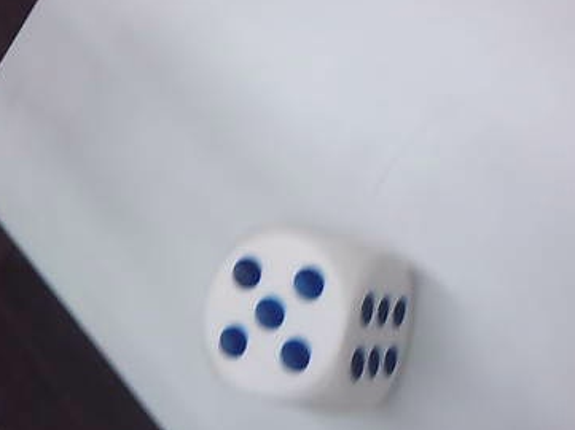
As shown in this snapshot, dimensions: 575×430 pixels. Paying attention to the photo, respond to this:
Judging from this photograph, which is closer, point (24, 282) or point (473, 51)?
point (473, 51)

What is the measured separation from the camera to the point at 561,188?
0.375 meters

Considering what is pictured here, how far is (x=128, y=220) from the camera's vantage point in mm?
512

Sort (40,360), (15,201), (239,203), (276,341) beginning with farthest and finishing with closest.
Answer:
(40,360) > (15,201) > (239,203) > (276,341)

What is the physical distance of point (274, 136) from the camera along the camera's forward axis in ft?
1.538

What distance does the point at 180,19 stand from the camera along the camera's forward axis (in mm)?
531

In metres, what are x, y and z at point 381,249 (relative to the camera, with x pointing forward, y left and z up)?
(0.415, -0.054, -0.020)

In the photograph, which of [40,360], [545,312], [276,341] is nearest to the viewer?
[276,341]

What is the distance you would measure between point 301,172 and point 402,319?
122 mm

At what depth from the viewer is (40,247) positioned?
0.549 metres

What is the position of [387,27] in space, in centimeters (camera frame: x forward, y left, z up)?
(44.7, -6.1, 11.3)

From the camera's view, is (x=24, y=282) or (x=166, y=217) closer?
(x=166, y=217)

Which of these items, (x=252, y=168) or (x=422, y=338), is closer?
(x=422, y=338)

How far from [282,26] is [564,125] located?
0.643 ft

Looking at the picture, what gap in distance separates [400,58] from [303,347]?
205mm

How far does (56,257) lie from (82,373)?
96.1 cm

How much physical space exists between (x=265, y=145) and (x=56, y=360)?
1146mm

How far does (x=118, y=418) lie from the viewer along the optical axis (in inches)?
53.70

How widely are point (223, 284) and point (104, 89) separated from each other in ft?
0.900

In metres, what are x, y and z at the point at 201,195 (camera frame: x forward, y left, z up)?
(0.486, 0.058, 0.013)

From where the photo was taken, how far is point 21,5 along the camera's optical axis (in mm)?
1705

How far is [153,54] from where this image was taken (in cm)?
53.7

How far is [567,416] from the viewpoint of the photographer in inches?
13.75
